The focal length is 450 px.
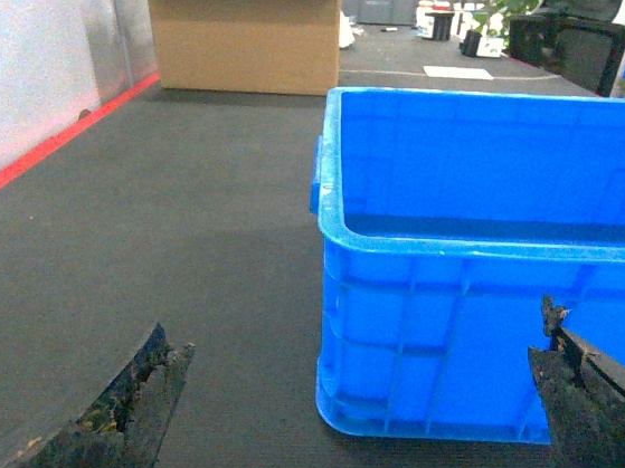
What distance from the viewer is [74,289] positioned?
0.473 m

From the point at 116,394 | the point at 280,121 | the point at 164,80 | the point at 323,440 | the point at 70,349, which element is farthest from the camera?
the point at 164,80

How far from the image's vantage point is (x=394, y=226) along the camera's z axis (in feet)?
1.843

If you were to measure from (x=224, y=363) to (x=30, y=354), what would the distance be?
0.171 m

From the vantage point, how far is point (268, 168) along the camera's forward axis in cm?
76.1

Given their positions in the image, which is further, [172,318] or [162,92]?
[162,92]

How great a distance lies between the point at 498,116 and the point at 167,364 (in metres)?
0.500

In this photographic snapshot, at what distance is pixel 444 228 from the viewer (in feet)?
1.830

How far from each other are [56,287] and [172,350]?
0.448m

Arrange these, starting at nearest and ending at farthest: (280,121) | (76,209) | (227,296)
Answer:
(227,296) < (76,209) < (280,121)

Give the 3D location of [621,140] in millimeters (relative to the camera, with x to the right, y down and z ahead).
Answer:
(353, -108, 507)

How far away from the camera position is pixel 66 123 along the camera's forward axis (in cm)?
91.9

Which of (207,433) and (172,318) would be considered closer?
(207,433)

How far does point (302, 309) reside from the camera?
447 millimetres

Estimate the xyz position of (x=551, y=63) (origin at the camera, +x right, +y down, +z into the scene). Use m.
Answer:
(0.911, -0.654, 1.702)

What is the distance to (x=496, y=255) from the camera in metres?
0.224

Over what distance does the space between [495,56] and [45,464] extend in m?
2.008

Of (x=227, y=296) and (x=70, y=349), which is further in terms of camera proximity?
(x=227, y=296)

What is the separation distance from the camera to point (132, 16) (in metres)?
1.161

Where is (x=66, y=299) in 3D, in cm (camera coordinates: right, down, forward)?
(-24.9, 6.7, 46.0)

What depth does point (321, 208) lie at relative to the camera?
25.5cm

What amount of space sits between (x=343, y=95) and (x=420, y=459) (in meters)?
0.368

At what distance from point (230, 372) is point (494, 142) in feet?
1.261
